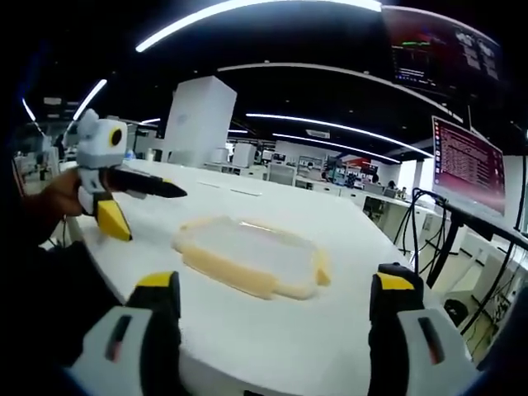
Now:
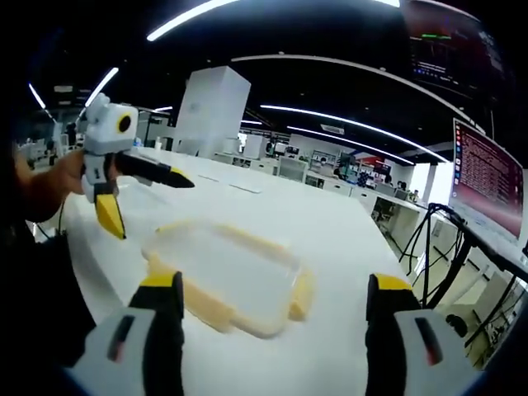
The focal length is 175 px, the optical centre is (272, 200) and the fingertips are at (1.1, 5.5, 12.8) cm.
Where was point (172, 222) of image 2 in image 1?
[194, 219]
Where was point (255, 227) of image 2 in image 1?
[266, 221]
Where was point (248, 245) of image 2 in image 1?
[267, 233]
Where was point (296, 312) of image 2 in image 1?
[323, 279]
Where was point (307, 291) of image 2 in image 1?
[328, 262]
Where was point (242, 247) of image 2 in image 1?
[262, 236]
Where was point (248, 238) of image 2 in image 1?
[266, 227]
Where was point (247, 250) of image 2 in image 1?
[267, 237]
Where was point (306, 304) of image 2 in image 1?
[329, 272]
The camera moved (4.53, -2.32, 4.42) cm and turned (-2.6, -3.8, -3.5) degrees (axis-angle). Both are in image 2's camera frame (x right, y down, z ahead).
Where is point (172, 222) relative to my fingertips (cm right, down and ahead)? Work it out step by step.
In image 1: (194, 219)
Lens distortion: too large to triangulate
Depth by eye ≈ 27.5 cm
Right of the camera ≈ -18.1 cm
Down from the camera ≈ 4.0 cm
From the fingertips = (right, down, depth) - fingertips = (-18.1, 4.0, 27.5) - (1.1, 5.5, 12.8) = (-19.2, -1.5, 14.7) cm
Would closing now pinch that exact spot? no
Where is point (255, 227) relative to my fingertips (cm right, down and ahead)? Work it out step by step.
In image 1: (266, 221)
Lens distortion: small
Corrected for the turn = (266, 221) rotated by (2.6, 3.8, 3.5) degrees = (277, 213)
Shift in x = 277 - 255 = 22 px
Pixels from centre = 277 - 272 = 5 px
Depth = (focal length · move right - pixels from centre · move ahead) / shift = (175 · 4.53 - 5 · 4.42) / 22 = (792.75 - 22.1) / 22 = 770.65 / 22 = 35.0 cm
Right of the camera = (x - centre x) · depth / focal length = (255 - 272) · 35.0 / 175 = -3.4 cm
Down from the camera = (y - centre y) · depth / focal length = (227 - 200) · 35.0 / 175 = 5.4 cm
From the fingertips = (right, down, depth) - fingertips = (-3.4, 5.4, 35.0) - (1.1, 5.5, 12.8) = (-4.5, -0.1, 22.2) cm
Would closing now pinch that exact spot? no
